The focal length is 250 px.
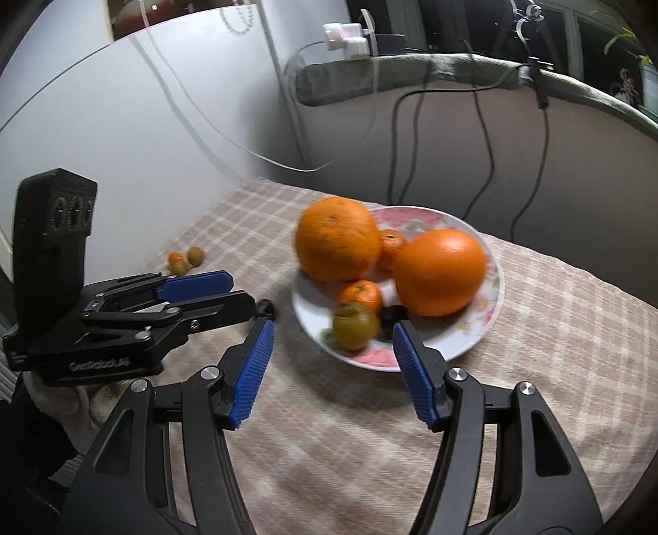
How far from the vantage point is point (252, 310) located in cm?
14.0

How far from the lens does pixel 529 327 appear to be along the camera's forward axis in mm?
165

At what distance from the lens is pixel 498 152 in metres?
0.286

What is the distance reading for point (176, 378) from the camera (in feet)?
0.643

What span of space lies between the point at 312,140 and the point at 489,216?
39.5 cm

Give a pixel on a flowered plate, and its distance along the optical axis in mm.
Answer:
[488,305], 162 mm

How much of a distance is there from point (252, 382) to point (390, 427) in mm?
118

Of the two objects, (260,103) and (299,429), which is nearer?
(299,429)

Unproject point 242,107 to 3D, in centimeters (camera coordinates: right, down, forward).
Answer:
(-17.8, -30.3, 41.3)

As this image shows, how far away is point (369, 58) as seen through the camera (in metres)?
0.308

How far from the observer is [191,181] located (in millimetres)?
396

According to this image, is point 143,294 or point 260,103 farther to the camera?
point 260,103

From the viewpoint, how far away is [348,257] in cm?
18.7

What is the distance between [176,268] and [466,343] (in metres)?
0.345

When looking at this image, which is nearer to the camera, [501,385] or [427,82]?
[501,385]

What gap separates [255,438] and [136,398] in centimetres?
13.4

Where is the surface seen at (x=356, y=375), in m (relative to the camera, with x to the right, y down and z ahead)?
(0.019, 0.089, 0.179)

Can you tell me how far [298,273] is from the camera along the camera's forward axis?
0.731ft
